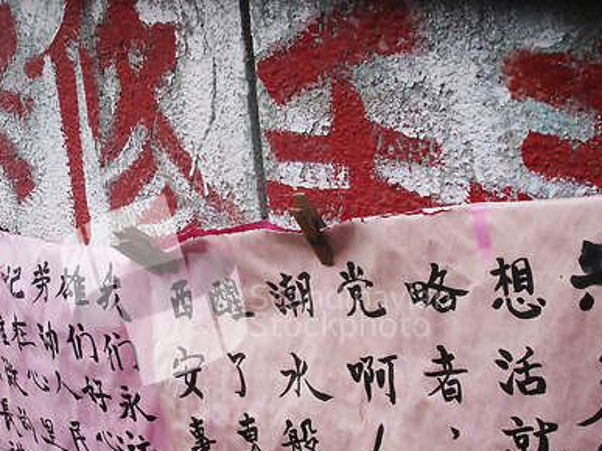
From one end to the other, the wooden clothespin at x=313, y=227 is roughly 6.8 centimeters.
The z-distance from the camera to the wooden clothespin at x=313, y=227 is 68.6 centimeters.
